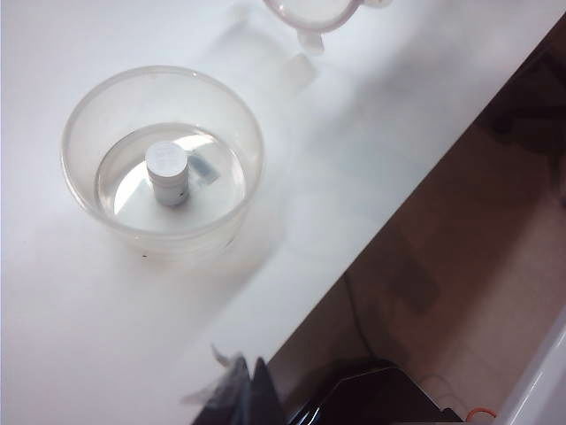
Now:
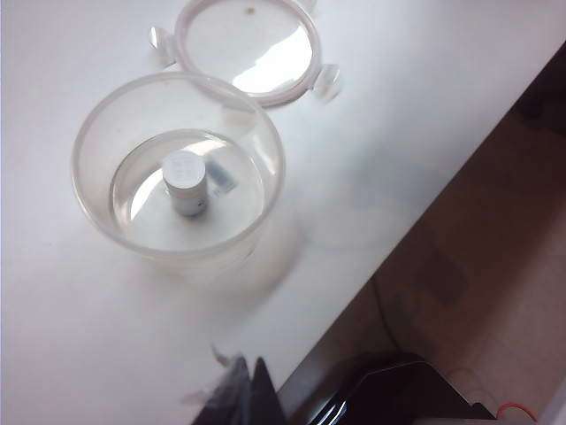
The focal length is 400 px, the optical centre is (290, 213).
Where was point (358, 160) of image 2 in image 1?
[334, 159]
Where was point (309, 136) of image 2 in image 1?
[289, 135]
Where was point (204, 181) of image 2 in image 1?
[186, 170]
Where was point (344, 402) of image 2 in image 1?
[317, 409]
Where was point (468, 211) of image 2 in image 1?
[439, 222]
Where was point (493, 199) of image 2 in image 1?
[464, 212]
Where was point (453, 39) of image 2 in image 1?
[423, 52]
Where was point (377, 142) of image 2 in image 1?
[352, 143]
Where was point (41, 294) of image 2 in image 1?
[23, 276]
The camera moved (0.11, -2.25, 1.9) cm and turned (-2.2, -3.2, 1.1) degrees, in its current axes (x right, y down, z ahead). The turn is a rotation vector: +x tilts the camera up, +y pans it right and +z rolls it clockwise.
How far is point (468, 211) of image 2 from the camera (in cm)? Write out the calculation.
Match in image 1: (439, 222)
Lens distortion: small
Corrected for the turn = (439, 222) rotated by (2.2, 3.2, -1.1) degrees = (465, 204)
Parallax in y = 204 - 211 = -7 px, too small to triangulate
Depth ≈ 129.2 cm
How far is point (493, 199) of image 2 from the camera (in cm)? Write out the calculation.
Match in image 1: (464, 212)
Lens distortion: small
Corrected for the turn = (464, 212) rotated by (2.2, 3.2, -1.1) degrees = (491, 193)
Parallax in y = 193 - 199 = -6 px, too small to triangulate
Depth ≈ 132.1 cm
